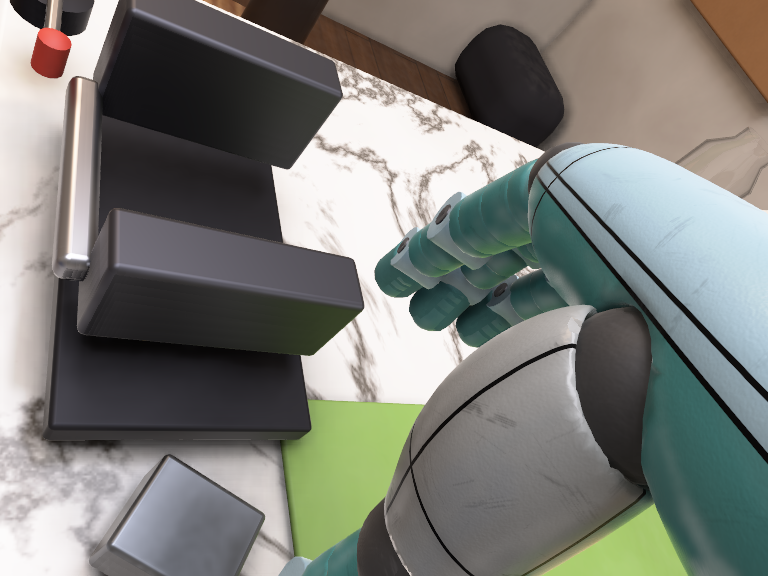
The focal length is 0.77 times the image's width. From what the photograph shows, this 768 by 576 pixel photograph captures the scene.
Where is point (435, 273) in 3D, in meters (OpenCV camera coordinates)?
(0.018, -0.005, 0.210)

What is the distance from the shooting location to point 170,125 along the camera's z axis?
364mm

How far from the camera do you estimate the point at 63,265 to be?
0.272 meters

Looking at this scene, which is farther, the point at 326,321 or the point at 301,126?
the point at 301,126

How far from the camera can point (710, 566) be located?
2.54 inches

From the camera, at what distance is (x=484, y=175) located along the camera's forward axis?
0.715 metres

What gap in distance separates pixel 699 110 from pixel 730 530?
2326 millimetres

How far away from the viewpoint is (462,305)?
23.5 cm

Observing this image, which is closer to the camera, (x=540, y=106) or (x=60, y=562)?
(x=60, y=562)

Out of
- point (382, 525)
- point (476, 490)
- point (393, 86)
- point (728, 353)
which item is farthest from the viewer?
point (393, 86)

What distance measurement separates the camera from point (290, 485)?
35.0 cm

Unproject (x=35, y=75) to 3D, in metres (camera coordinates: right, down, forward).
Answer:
(-0.237, -0.144, 0.407)

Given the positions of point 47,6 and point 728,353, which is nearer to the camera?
point 728,353

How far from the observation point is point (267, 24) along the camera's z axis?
142.2cm

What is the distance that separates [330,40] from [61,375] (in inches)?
84.59

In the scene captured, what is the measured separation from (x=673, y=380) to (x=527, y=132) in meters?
2.488

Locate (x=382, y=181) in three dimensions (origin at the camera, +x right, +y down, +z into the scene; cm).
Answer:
(-0.1, -10.4, 58.3)

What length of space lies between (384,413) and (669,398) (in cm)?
35.7

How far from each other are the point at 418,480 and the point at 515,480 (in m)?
0.019

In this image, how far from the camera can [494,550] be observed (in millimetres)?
94

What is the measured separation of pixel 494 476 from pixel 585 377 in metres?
0.020

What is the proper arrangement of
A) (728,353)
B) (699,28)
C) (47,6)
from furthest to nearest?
(699,28) → (47,6) → (728,353)

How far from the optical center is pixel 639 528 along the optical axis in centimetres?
52.0
